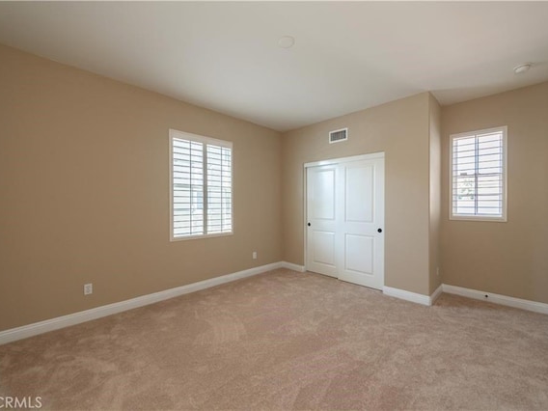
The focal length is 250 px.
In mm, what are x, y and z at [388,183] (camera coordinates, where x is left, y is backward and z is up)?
(-1786, -3811, 338)

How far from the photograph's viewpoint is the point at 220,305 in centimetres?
347

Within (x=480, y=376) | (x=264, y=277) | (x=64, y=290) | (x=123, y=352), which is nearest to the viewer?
(x=480, y=376)

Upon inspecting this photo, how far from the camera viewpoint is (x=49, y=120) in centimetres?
282

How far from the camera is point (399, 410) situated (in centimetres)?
167

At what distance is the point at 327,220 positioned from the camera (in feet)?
15.6

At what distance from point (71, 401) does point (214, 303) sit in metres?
1.82

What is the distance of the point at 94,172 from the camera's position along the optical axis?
3099 millimetres

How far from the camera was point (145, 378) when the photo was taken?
2.04 meters

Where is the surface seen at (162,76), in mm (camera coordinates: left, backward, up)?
(1383, -3143, 1605)

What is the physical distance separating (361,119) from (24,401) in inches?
193

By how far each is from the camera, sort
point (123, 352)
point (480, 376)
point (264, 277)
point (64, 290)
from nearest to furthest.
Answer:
point (480, 376), point (123, 352), point (64, 290), point (264, 277)

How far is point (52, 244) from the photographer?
283 cm

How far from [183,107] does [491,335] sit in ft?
16.1

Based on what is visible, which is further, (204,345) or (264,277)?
(264,277)

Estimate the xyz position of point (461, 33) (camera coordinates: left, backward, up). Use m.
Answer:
(-1.73, -2.23, 1.58)

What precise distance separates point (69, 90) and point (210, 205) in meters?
2.28

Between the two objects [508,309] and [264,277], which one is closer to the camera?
[508,309]

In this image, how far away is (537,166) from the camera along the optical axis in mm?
3121

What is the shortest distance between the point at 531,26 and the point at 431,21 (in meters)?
0.91

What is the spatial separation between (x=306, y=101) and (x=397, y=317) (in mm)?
3273

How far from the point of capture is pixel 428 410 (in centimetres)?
166

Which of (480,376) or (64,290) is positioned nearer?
(480,376)
